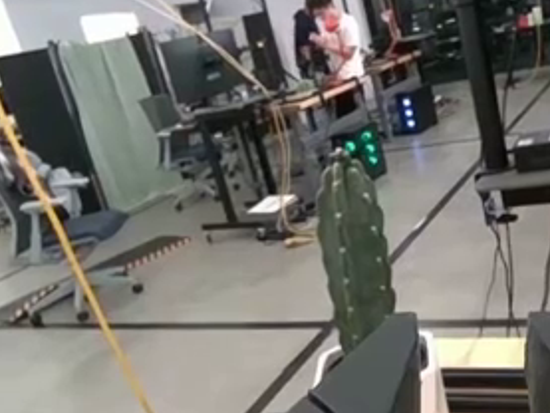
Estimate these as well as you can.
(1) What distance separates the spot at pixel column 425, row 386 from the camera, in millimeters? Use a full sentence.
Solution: The distance from the camera to the spot at pixel column 425, row 386 is 636 mm.
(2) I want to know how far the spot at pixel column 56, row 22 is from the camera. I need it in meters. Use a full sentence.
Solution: The camera is separated from the spot at pixel column 56, row 22 by 5.502 m.
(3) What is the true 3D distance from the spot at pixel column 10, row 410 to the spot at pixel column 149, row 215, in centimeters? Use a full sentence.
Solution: The estimated distance from the spot at pixel column 149, row 215 to the spot at pixel column 10, row 410 is 272.6 cm.
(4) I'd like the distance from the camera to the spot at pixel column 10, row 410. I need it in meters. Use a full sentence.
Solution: The distance from the camera to the spot at pixel column 10, row 410 is 2.936 m.
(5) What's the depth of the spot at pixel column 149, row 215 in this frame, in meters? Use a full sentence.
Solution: The spot at pixel column 149, row 215 has a depth from the camera of 5.546 m.
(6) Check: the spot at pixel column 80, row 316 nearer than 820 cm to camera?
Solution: Yes
